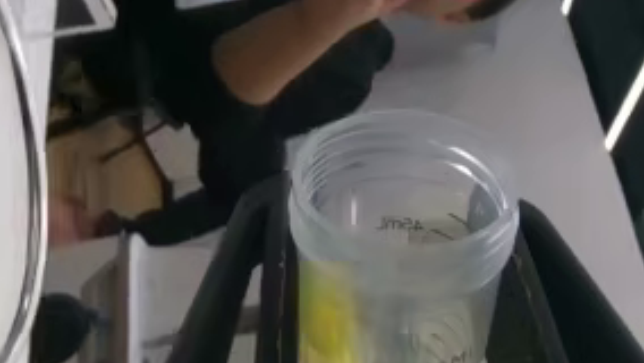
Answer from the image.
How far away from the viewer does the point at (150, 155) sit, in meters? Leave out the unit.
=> 3.48
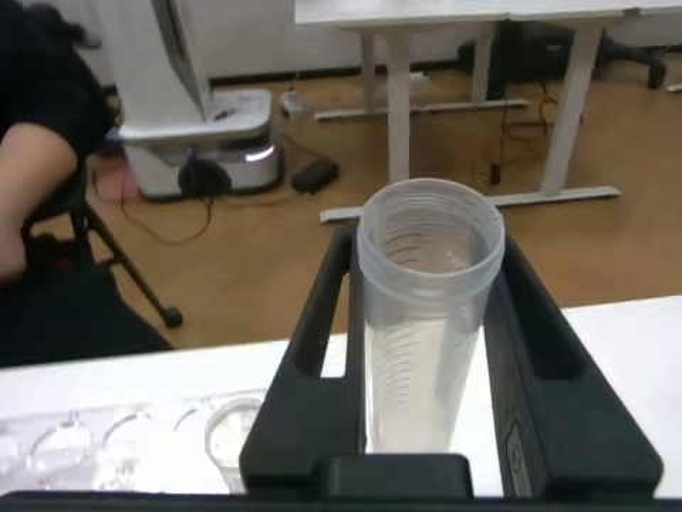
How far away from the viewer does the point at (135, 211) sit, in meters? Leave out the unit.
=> 1.90
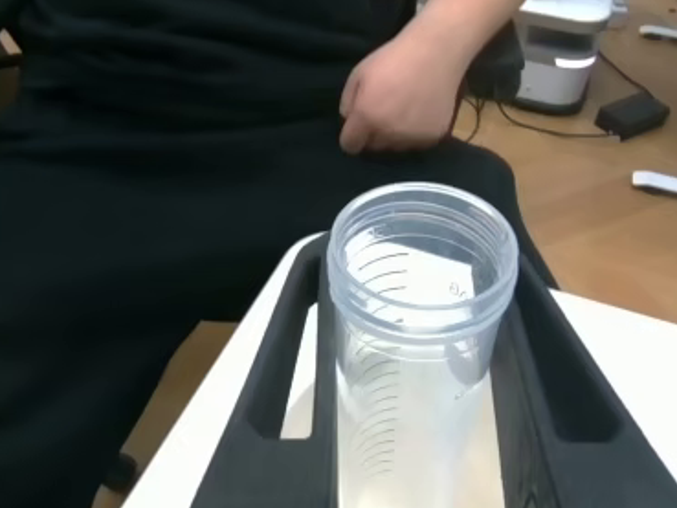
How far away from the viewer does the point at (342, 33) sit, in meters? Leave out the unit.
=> 0.57
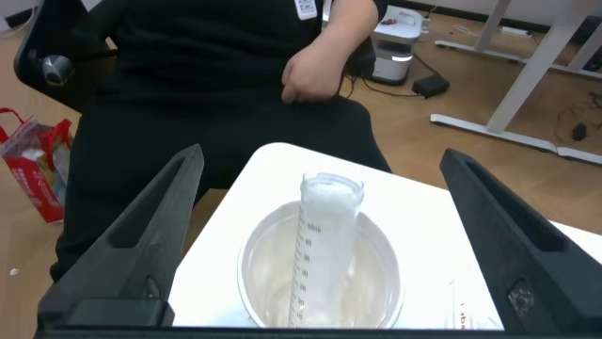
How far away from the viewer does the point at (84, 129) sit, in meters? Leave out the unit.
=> 0.53
